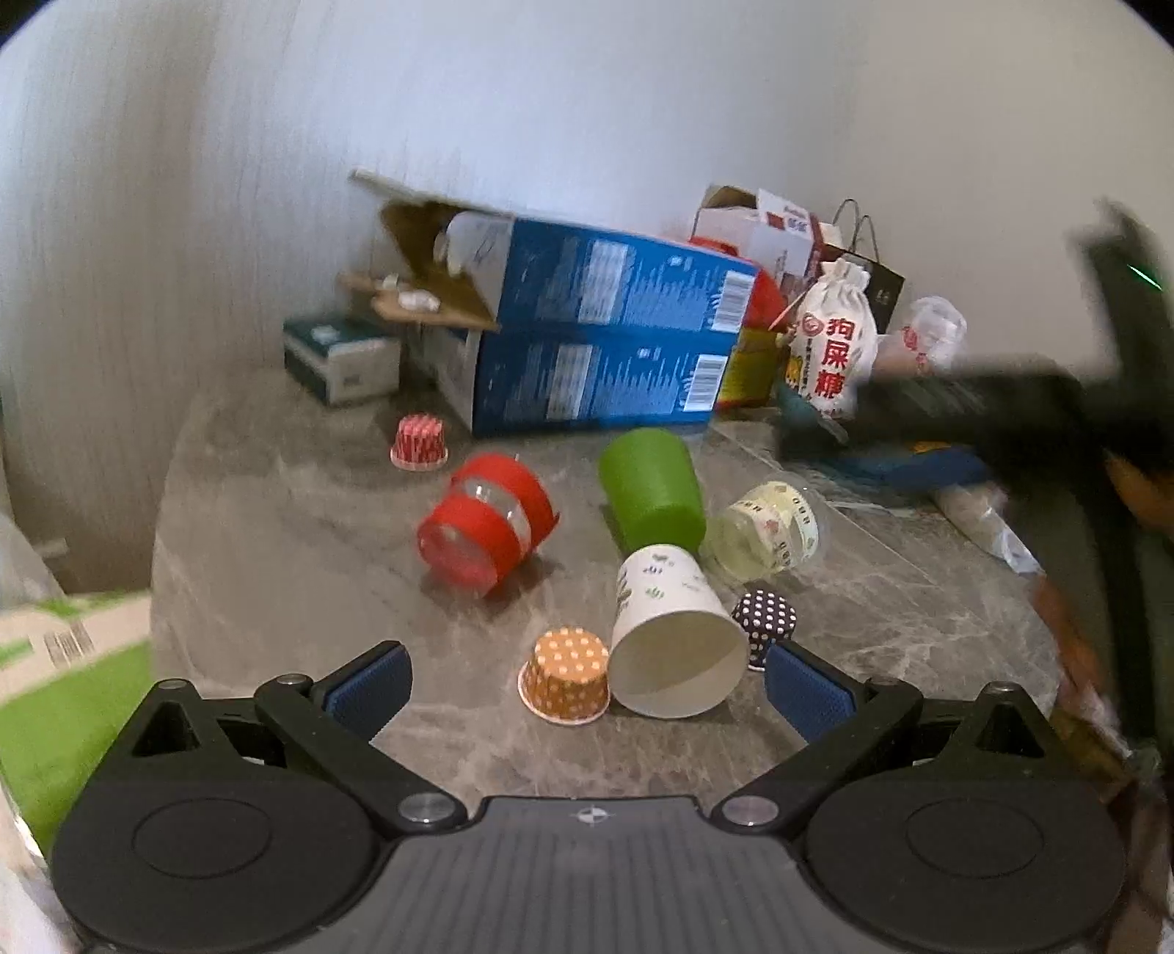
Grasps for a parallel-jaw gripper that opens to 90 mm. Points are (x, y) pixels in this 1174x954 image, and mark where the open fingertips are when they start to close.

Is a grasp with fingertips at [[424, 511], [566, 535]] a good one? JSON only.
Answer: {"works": true}

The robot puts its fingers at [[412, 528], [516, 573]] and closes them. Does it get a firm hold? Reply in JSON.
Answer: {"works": true}

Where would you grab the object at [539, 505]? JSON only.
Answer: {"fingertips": [[418, 514], [569, 531]]}

